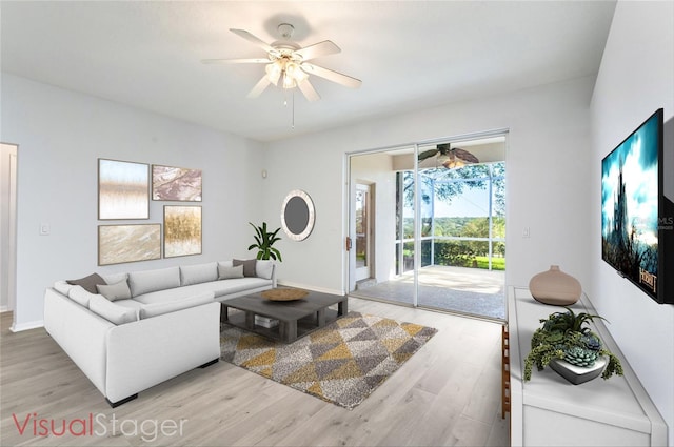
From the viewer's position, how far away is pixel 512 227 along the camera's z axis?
3863 millimetres

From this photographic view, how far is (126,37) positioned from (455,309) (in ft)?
15.6

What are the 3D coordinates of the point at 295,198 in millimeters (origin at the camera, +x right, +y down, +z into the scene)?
(-796, -484, 6062)

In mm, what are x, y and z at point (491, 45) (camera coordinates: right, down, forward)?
(1382, -1595, 2838)

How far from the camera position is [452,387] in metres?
2.44

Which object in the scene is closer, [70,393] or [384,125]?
[70,393]

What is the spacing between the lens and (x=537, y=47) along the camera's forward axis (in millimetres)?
2873

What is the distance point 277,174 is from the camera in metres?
6.37

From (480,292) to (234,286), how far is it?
355 cm

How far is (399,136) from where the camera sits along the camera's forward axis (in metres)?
4.74

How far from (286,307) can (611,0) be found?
3708mm

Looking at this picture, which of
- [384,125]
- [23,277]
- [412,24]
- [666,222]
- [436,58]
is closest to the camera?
[666,222]

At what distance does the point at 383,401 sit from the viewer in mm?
2258

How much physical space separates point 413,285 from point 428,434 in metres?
3.24

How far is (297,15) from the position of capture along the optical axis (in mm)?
2422

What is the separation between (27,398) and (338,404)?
2209mm

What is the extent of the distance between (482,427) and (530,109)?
11.3 ft

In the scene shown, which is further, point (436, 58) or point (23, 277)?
point (23, 277)

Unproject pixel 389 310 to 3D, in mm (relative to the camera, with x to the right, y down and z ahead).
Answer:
(737, 1237, 4480)

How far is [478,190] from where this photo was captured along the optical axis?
4367mm

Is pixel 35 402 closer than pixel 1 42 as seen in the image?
Yes

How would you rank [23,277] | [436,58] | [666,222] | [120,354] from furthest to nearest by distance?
[23,277]
[436,58]
[120,354]
[666,222]

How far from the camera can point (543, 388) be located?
53.1 inches
